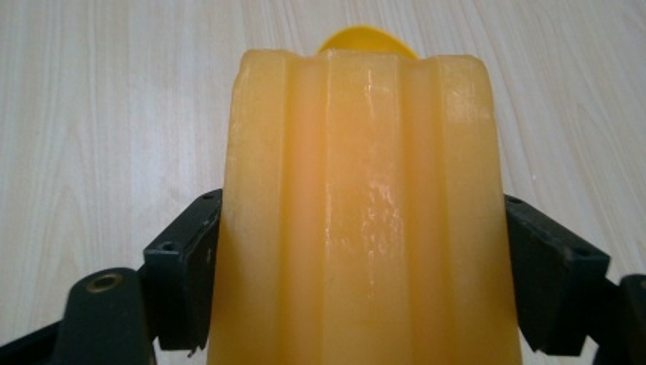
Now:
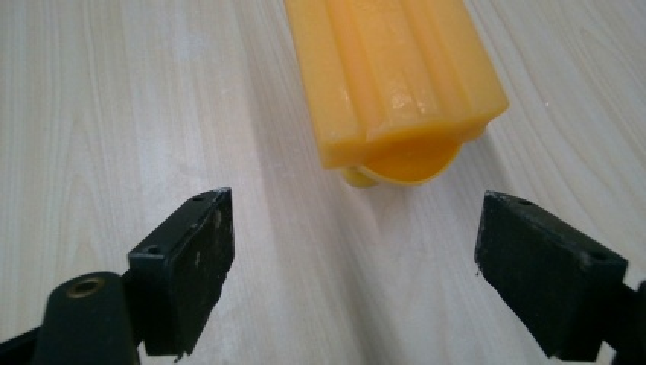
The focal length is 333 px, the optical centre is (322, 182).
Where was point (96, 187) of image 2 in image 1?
[85, 202]
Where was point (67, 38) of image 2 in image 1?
[69, 37]
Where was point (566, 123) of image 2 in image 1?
[548, 198]
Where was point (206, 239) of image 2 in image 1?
on the gripper
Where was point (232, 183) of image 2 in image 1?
hidden
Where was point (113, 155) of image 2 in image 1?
[105, 171]
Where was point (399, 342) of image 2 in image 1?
out of view
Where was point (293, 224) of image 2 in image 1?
hidden
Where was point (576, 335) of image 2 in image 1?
on the gripper
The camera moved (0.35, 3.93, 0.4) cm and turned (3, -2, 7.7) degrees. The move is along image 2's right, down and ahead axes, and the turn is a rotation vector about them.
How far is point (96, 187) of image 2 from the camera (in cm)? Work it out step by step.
Match in image 1: (85, 202)
Lens distortion: small
With the camera's turn undone = (85, 202) rotated by (-3, 2, -7.7) degrees = (106, 249)
Disparity in y = 249 - 187 = 62 px
Pixels from centre = 249 - 182 = 67 px
Depth = (focal length × move down - pixels from centre × move ahead) / disparity = (333 × 3.93 - 67 × 0.4) / 62 = (1308.69 - 26.8) / 62 = 1281.89 / 62 = 20.7 cm
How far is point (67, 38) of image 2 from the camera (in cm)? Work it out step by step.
Match in image 1: (69, 37)
Lens distortion: small
With the camera's turn undone = (69, 37) rotated by (-3, 2, -7.7) degrees = (76, 93)
Disparity in y = 93 - 38 = 55 px
Pixels from centre = 93 - 182 = -89 px
Depth = (focal length × move down - pixels from centre × move ahead) / disparity = (333 × 3.93 - (-89) × 0.4) / 55 = (1308.69 - (-35.6)) / 55 = 1344.29 / 55 = 24.4 cm
